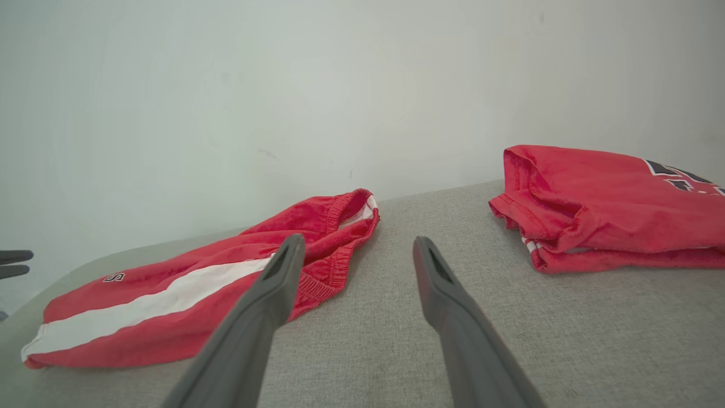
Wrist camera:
Is the surface at (587, 63) further away from the camera than the surface at (376, 319)?
=> yes
Is the surface at (313, 139) further away from the camera than the surface at (105, 331)?
=> yes
Is the surface at (227, 327) further away from the camera than the surface at (397, 127)?
=> no
